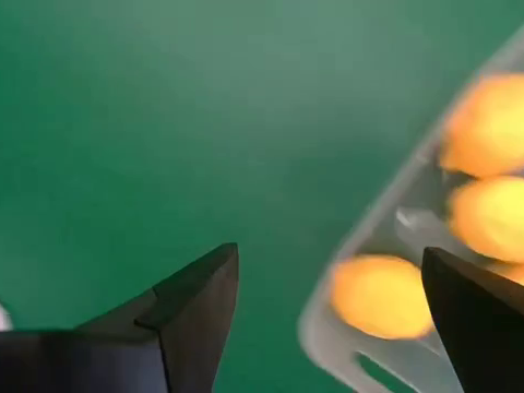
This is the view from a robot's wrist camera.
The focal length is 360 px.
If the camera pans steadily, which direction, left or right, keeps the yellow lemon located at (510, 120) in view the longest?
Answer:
right
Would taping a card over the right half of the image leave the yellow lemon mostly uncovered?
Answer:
no
